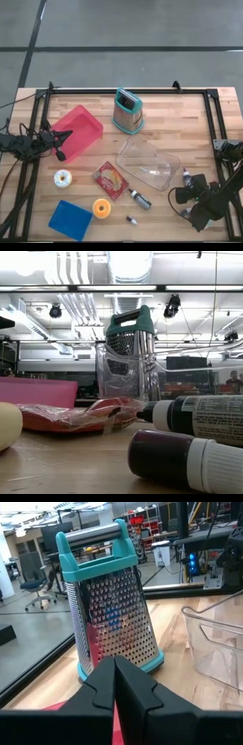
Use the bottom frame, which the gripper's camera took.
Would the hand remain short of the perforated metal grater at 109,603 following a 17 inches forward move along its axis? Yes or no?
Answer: No
